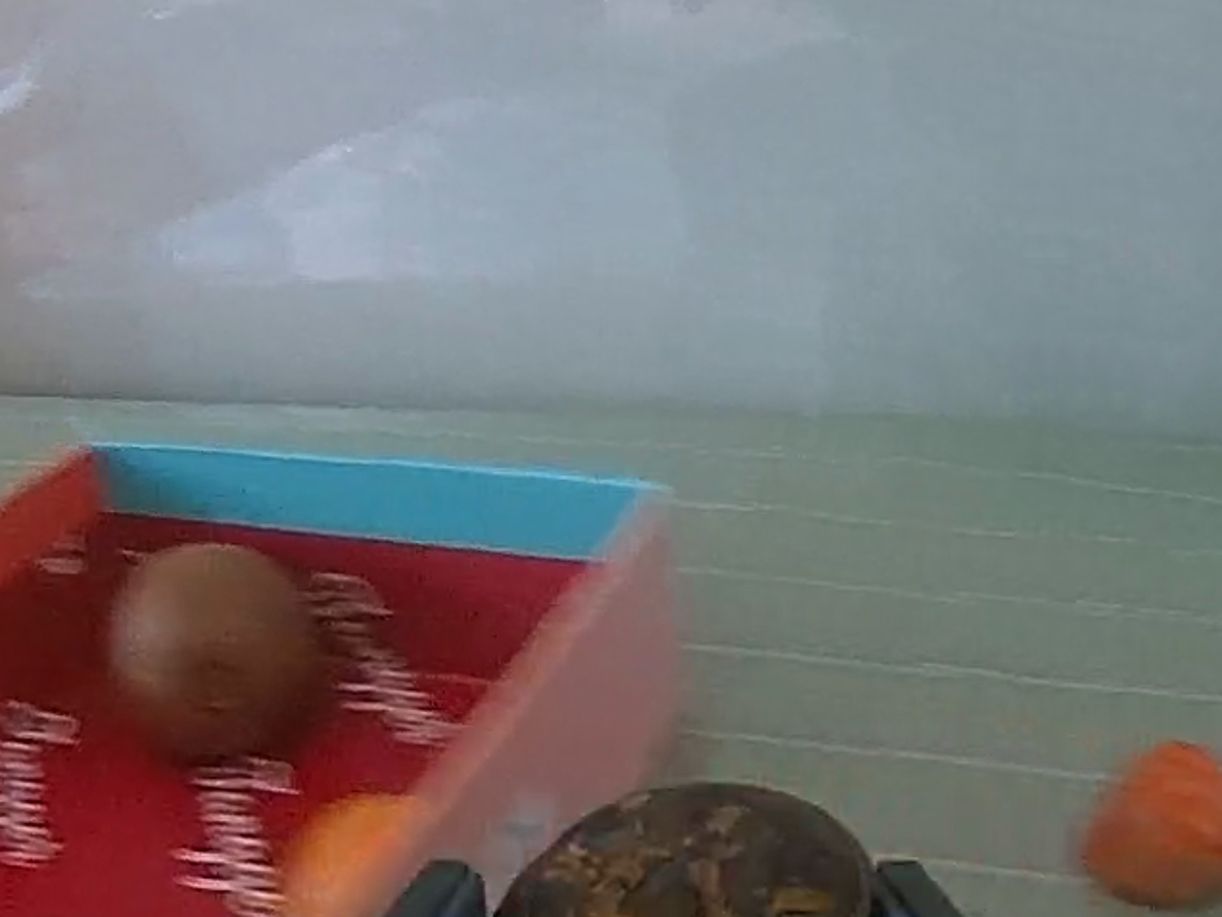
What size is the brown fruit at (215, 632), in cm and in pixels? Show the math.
Physical span ≈ 4.9 cm
Opposite edges: (204, 543), (231, 756)
Apparent span = √((231 - 204)² + (756 - 543)²) = 215 px
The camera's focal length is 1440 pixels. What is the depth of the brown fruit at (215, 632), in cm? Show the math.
Distance from the camera = focal length · physical span / apparent span = 1440 · 4.9 / 215 = 32.8 cm
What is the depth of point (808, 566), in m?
0.379
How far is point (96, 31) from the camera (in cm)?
52.1
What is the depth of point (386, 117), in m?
0.497
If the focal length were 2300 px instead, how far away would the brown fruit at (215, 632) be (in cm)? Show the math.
Distance from the camera = focal length · physical span / apparent span = 2300 · 4.9 / 215 = 52.4 cm
